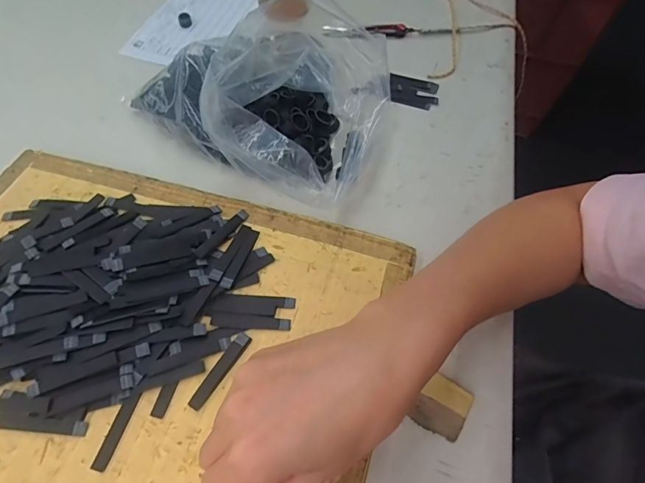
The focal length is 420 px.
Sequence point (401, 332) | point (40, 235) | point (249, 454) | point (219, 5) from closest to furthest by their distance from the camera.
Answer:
1. point (249, 454)
2. point (401, 332)
3. point (40, 235)
4. point (219, 5)

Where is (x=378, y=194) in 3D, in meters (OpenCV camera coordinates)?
(0.054, -0.045, 0.402)

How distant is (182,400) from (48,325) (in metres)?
0.111

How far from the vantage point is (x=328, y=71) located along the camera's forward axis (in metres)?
0.378

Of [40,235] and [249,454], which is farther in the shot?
[40,235]

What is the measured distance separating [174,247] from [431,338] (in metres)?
0.220

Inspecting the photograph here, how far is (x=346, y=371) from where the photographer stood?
0.672 ft

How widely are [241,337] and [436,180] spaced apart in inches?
9.77

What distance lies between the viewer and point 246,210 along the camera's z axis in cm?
37.5

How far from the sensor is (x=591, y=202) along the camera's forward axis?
29.5 cm

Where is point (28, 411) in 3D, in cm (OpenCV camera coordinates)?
(-19.7, 11.4, 27.9)

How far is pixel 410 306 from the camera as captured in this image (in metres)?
0.240

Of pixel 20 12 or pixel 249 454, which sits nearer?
pixel 249 454

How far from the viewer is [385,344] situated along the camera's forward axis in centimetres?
21.4

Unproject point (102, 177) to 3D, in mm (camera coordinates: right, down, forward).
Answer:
(-206, -60, 389)

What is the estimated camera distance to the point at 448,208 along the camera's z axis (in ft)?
1.311

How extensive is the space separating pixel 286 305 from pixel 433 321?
133mm

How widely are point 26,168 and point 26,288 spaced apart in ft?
0.489

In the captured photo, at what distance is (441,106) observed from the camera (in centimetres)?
47.4

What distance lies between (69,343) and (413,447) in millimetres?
253

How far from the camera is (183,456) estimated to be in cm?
27.3

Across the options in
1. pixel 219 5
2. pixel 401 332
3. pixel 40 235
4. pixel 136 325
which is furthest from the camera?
pixel 219 5

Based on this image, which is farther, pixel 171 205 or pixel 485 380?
pixel 171 205
